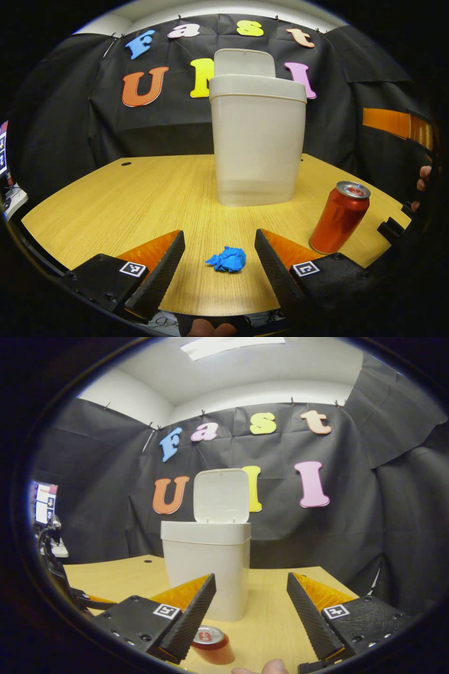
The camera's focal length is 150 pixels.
(1) Not the pixel distance, the real one: how far is the point at (x=190, y=585) from the bin near (x=206, y=566)? Reply in plain English.
Solution: ~18.1 centimetres
(2) Please tell me the depth of the bin near (x=206, y=566) as seen from the camera. Reply in plain English.
Solution: Its depth is about 28.7 centimetres.
(3) Give me the depth of the point at (x=190, y=585). Reply in plain English.
Solution: Roughly 11.7 centimetres from the viewpoint.
(4) farther from camera: the point at (x=360, y=544) or the point at (x=218, y=542)? Reply in plain English.
Solution: The point at (x=360, y=544) lies farther out.
(5) If I'm looking through this camera, how far away is the point at (x=208, y=521)? Reply in plain English.
Solution: Roughly 49.8 centimetres.
(6) So how far away from us is the point at (x=179, y=437) in this picture? Reply in plain English.
Solution: The depth is 118.3 centimetres.
(7) At what distance from the camera does the point at (x=147, y=445) appear? Reply in plain English.
Solution: The camera is 127.7 centimetres from the point at (x=147, y=445).
